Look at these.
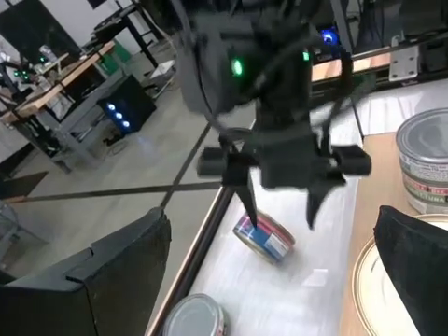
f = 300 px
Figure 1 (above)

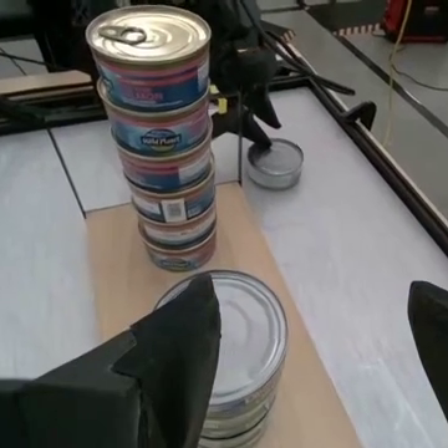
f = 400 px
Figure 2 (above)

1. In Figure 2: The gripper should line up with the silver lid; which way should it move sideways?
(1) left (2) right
(1)
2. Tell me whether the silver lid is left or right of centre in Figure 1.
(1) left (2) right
(2)
